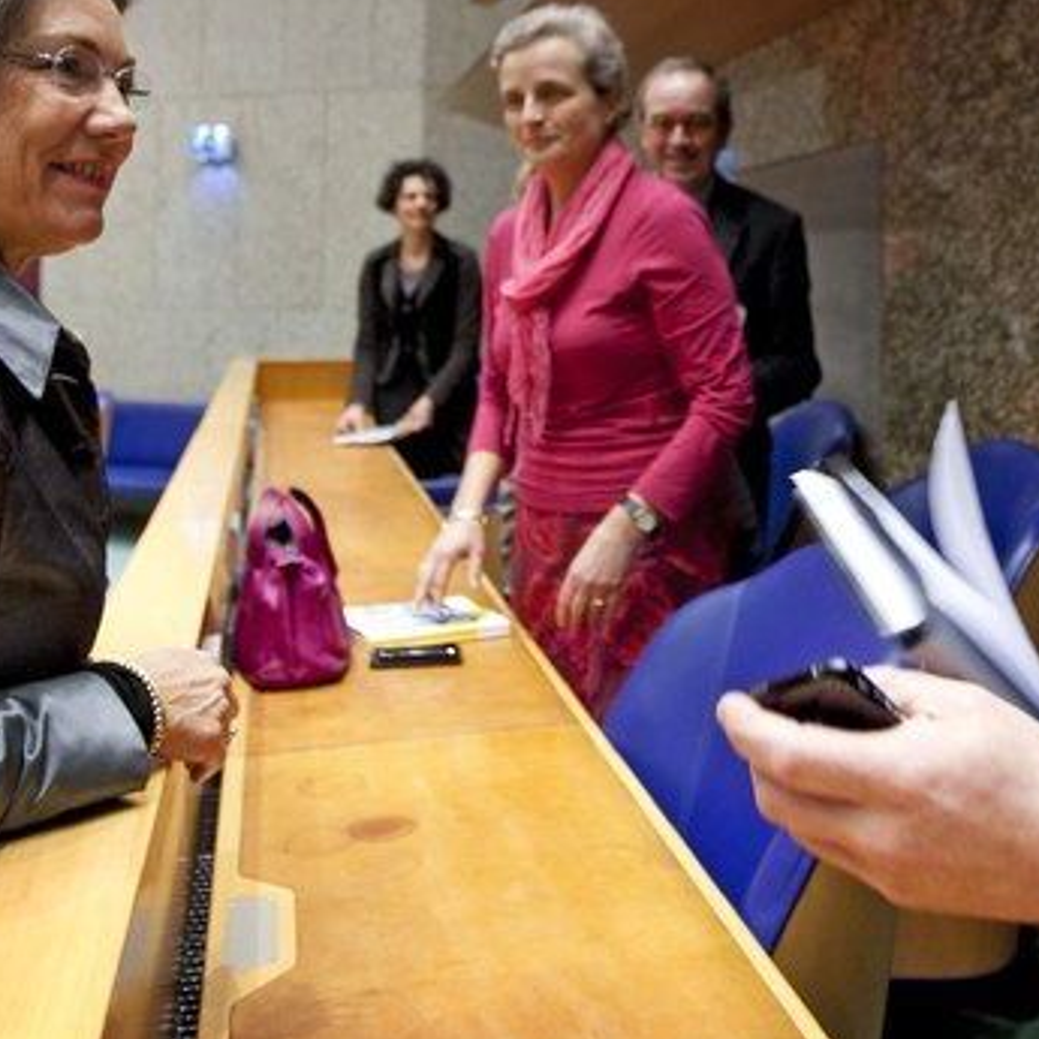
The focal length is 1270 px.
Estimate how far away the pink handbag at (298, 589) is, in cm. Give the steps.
Edge pixels: (287, 486), (285, 692)
True size across the view ≈ 29.7 cm
Apparent size = √((287 - 285)² + (692 - 486)²) = 206 px
Depth = focal length · true size / apparent size = 1270 · 29.7 / 206 = 183.1 cm
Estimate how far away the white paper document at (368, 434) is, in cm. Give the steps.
Edge pixels: (333, 439), (403, 433)
True size across the view ≈ 25.6 cm
Apparent size = √((403 - 333)² + (439 - 433)²) = 70 px
Depth = focal length · true size / apparent size = 1270 · 25.6 / 70 = 464.5 cm
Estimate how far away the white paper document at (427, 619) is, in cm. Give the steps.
Edge pixels: (348, 626), (508, 616)
True size across the view ≈ 26.6 cm
Apparent size = √((508 - 348)² + (626 - 616)²) = 160 px
Depth = focal length · true size / apparent size = 1270 · 26.6 / 160 = 211.1 cm
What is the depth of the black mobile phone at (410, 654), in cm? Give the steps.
Edge pixels: (368, 658), (463, 653)
True size across the view ≈ 14.4 cm
Apparent size = √((463 - 368)² + (658 - 653)²) = 95 px
Depth = focal length · true size / apparent size = 1270 · 14.4 / 95 = 192.5 cm
